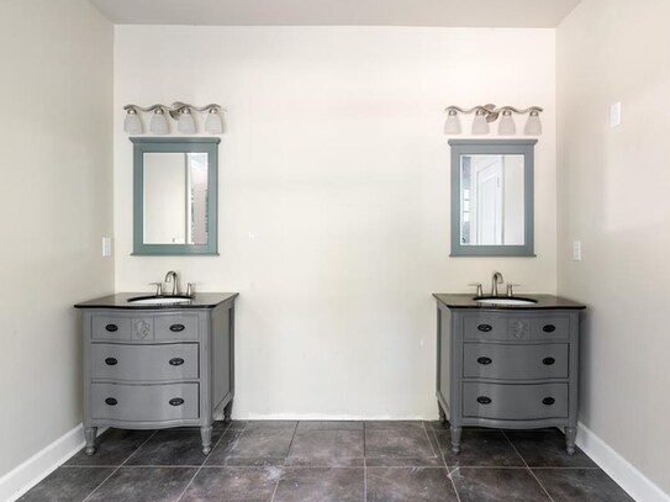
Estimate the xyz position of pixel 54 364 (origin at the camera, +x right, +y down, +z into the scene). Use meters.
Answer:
(-1.57, 0.64, 2.22)

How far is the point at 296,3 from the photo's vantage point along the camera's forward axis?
2.35 m

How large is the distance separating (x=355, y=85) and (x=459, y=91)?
0.73m

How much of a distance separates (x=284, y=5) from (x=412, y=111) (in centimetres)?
106

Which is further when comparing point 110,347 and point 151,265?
point 151,265

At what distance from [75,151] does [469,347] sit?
2.63 m

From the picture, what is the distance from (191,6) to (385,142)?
1507 mm

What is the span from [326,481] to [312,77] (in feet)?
8.22

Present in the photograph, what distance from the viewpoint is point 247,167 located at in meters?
2.65

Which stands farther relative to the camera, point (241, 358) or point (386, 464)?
point (241, 358)

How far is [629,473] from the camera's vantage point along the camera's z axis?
5.85ft

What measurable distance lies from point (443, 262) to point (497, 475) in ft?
4.22

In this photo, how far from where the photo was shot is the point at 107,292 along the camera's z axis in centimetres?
265

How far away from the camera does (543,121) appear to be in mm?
2527

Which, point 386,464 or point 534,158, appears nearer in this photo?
point 386,464

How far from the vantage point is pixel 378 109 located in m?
2.59

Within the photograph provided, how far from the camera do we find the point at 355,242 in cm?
261

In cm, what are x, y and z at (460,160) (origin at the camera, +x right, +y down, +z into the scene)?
(88, -63, 254)

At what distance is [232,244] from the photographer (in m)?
2.66

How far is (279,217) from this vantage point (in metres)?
2.64

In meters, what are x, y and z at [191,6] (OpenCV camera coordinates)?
(-0.91, -1.56, 2.44)
